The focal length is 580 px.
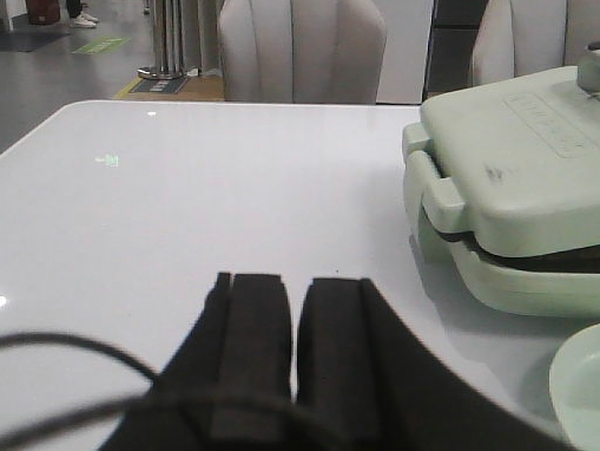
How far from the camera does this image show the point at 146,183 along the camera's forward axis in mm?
618

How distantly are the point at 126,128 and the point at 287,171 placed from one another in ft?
0.856

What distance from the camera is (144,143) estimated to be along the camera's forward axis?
72.5 cm

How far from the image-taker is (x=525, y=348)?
0.397 meters

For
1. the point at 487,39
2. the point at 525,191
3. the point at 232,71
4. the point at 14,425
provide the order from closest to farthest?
the point at 14,425 < the point at 525,191 < the point at 487,39 < the point at 232,71

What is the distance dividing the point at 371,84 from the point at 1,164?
1.224 meters

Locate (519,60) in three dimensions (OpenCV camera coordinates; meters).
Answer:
(0.505, -0.378, 1.311)

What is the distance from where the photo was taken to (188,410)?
0.251ft

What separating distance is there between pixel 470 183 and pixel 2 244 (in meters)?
0.389

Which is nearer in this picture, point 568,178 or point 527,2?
point 568,178

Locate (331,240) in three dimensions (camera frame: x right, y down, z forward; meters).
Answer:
(0.029, 0.013, 0.521)

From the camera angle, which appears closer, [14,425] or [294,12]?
[14,425]

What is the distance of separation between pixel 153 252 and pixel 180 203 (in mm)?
93

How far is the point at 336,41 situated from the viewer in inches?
66.44

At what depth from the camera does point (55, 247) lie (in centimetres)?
50.0

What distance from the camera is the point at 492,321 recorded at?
16.59 inches

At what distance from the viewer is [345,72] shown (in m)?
1.704

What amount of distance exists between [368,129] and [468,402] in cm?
74.1

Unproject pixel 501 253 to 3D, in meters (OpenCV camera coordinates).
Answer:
(0.128, 0.017, 0.371)

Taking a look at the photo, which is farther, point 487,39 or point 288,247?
point 487,39

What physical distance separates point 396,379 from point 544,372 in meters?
0.336

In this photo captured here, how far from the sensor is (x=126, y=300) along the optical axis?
436mm

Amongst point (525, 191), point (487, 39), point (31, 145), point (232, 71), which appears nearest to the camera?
point (525, 191)
